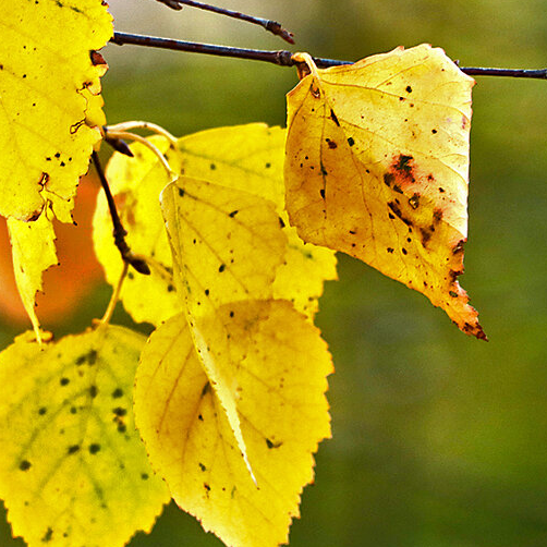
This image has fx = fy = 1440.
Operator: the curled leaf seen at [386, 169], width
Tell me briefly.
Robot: The breadth of the curled leaf seen at [386, 169] is about 3.3 cm.
